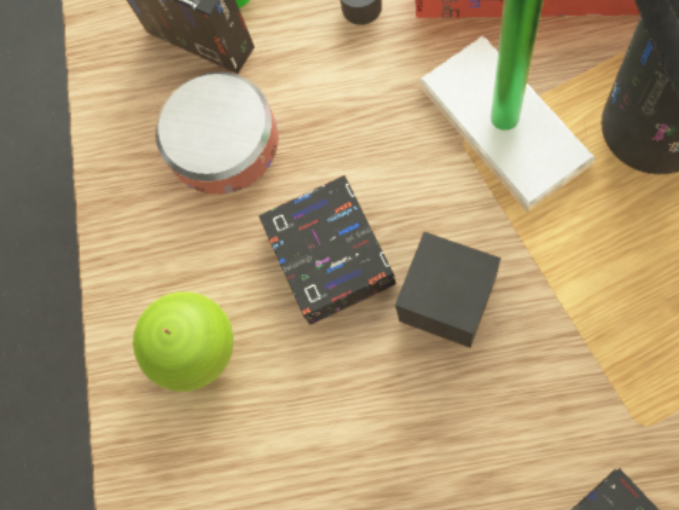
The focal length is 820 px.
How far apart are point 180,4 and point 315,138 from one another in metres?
0.133

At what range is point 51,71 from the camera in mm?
1403

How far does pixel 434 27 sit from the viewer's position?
0.619m

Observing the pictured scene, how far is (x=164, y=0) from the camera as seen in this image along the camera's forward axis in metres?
0.568

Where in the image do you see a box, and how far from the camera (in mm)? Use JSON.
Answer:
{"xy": [182, 6], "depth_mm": 560}

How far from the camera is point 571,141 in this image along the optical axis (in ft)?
1.851

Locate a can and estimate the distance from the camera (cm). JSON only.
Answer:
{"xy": [217, 133], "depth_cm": 57.7}

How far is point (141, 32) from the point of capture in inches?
25.57

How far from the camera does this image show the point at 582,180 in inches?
22.45

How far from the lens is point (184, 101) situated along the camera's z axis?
23.11 inches

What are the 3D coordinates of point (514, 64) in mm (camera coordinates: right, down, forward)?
(104, -113, 486)

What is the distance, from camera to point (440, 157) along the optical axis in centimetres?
58.9

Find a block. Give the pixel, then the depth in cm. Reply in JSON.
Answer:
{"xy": [447, 288], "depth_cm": 50.9}

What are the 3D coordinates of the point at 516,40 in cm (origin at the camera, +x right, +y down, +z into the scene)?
(9.9, -12.1, 46.0)
